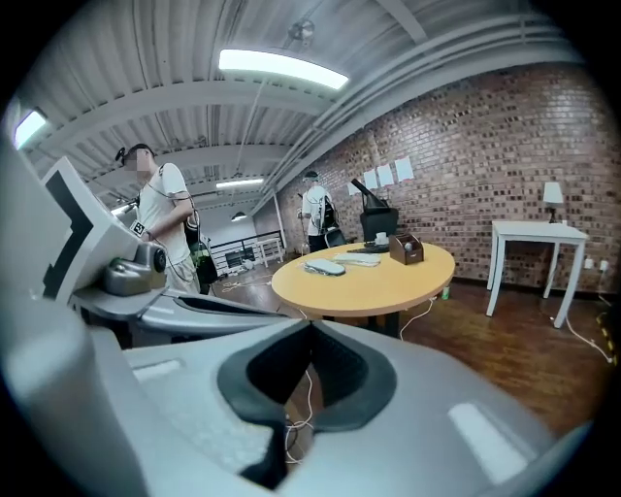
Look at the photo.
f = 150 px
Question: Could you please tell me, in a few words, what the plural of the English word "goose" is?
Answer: Geese

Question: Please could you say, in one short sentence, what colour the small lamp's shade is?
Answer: The lampshade is white.

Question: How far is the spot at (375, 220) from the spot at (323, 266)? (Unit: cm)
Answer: about 144 centimetres

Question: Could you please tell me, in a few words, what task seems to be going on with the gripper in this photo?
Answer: Approaching items on a table

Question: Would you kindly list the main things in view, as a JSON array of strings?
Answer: ["round table", "small box", "side table", "lamp", "brick wall", "papers on the wall", "ceiling lights", "people", "chair", "cables", "gripper"]

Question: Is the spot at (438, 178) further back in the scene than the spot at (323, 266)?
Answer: yes

